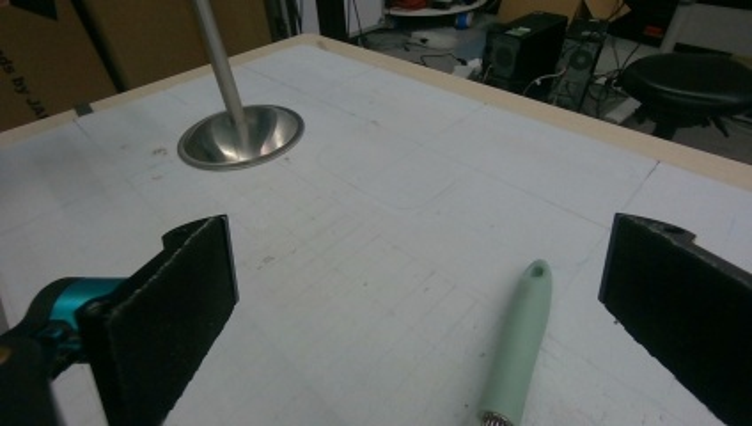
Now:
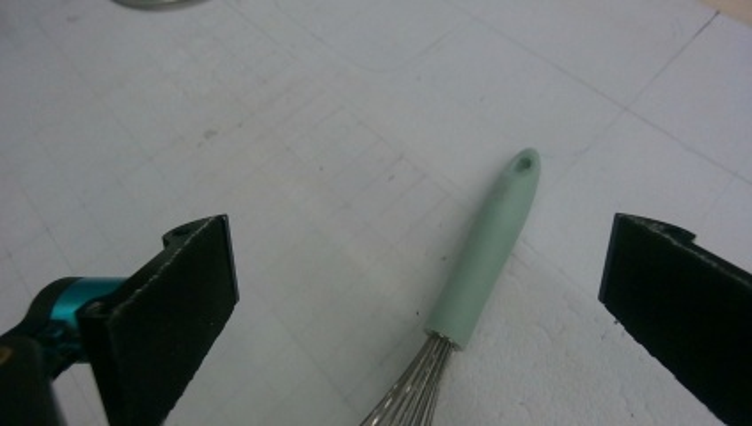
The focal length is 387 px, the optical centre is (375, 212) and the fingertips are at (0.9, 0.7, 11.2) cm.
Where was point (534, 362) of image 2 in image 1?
out of view
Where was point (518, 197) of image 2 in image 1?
[539, 296]
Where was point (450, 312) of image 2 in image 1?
[500, 393]
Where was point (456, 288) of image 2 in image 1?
[501, 372]
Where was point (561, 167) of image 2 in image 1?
[568, 276]
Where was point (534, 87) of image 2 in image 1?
[532, 216]
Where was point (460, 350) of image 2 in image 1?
out of view
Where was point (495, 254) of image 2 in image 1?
[529, 343]
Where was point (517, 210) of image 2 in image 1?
[540, 306]
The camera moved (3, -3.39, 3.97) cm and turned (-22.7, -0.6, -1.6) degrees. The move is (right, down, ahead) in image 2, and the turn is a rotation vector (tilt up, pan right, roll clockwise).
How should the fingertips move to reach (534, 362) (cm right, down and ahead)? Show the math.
Match in image 1: out of view, so can't triangulate
Depth by eye ≈ 18.7 cm
Right of the camera = (x - centre x) · depth / focal length = (534 - 375) · 18.7 / 387 = 7.7 cm
Down from the camera = (y - centre y) · depth / focal length = (362 - 212) · 18.7 / 387 = 7.2 cm
Offset = (right, down, depth) - fingertips = (7.7, 7.2, 18.7) - (0.9, 0.7, 11.2) = (6.8, 6.5, 7.5) cm
Would the fingertips close on that exact spot? no
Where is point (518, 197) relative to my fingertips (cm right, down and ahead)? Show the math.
Match in image 1: (539, 296)
Lens distortion: small
Corrected for the turn = (539, 296) rotated by (22.7, 0.6, 1.6) degrees = (542, 145)
Parallax in y = 145 - 197 = -52 px
Pixels from centre = 145 - 212 = -67 px
Depth = (focal length · move down - pixels from centre · move ahead) / parallax = (387 · (-3.39) - (-67) · 3.97) / (-52) = (-1311.93 - (-265.99)) / (-52) = -1045.94 / (-52) = 20.1 cm
Right of the camera = (x - centre x) · depth / focal length = (518 - 375) · 20.1 / 387 = 7.4 cm
Down from the camera = (y - centre y) · depth / focal length = (197 - 212) · 20.1 / 387 = -0.8 cm
Offset = (right, down, depth) - fingertips = (7.4, -0.8, 20.1) - (0.9, 0.7, 11.2) = (6.5, -1.5, 8.9) cm
Would the fingertips close on that exact spot? no
